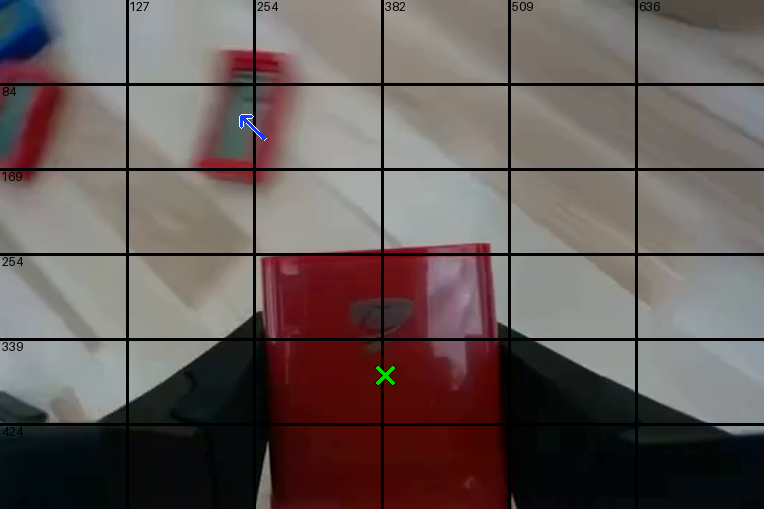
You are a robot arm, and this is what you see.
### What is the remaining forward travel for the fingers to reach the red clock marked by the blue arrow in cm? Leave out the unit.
13.8

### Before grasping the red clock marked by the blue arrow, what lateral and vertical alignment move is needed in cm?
left by 5.6, up by 4.1

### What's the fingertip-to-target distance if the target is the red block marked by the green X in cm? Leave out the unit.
2.5

